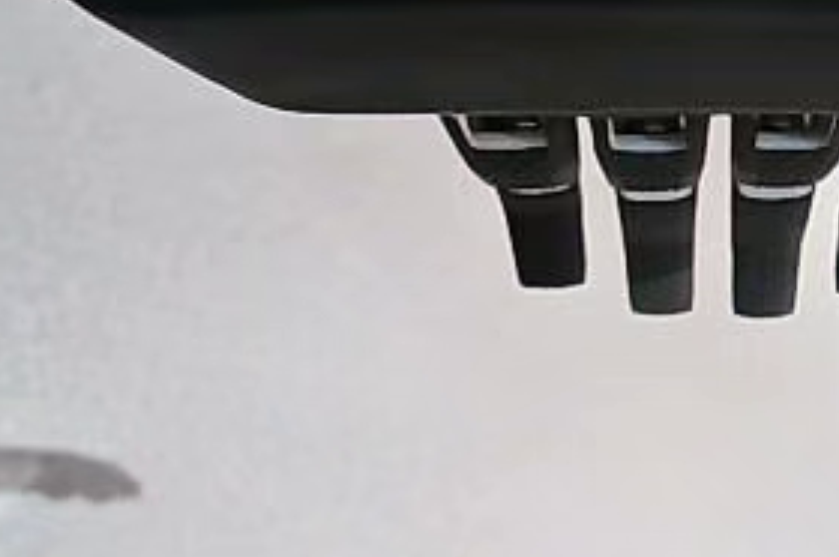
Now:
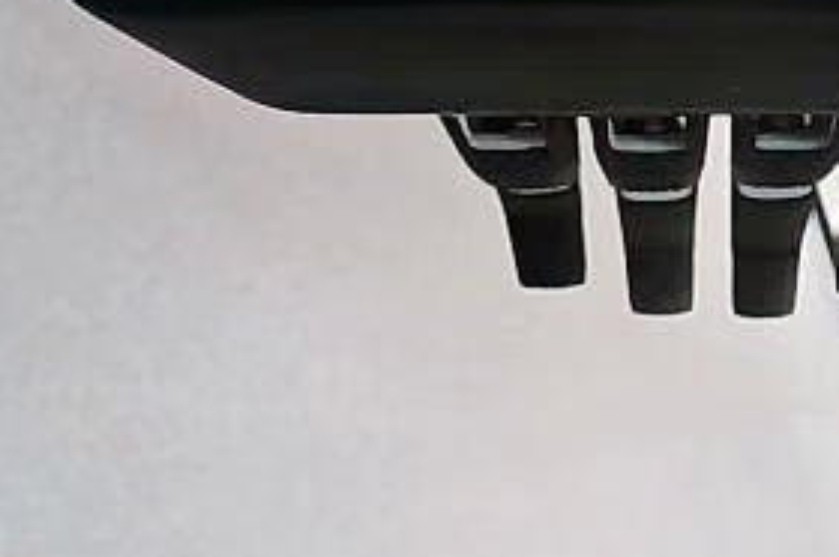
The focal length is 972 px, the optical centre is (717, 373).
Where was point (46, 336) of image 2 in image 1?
[122, 277]
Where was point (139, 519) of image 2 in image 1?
[188, 478]
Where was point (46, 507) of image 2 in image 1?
[96, 453]
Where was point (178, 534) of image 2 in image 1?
[225, 499]
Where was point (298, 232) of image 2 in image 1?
[390, 202]
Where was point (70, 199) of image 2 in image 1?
[166, 139]
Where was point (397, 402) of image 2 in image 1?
[465, 390]
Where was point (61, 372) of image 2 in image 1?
[131, 316]
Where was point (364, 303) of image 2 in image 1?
[446, 284]
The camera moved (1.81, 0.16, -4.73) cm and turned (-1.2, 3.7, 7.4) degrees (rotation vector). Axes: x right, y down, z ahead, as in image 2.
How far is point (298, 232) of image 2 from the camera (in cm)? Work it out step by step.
Match in image 1: (390, 202)
Lens distortion: small
Corrected for the turn = (390, 202) rotated by (1.2, -3.7, -7.4) degrees = (296, 225)
Shift in y = 225 - 232 = -7 px, too small to triangulate
Depth by eye ≈ 77.4 cm
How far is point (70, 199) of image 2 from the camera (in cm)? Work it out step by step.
Match in image 1: (166, 139)
Lens distortion: small
Corrected for the turn = (166, 139) rotated by (1.2, -3.7, -7.4) degrees = (48, 188)
Shift in x = 48 - 70 = -22 px
Pixels from centre = 48 - 717 = -669 px
Depth = (focal length · move right - pixels from centre · move ahead) / shift = (972 · 1.81 - (-669) · (-4.73)) / (-22) = (1759.32 - 3164.37) / (-22) = -1405.05 / (-22) = 63.9 cm
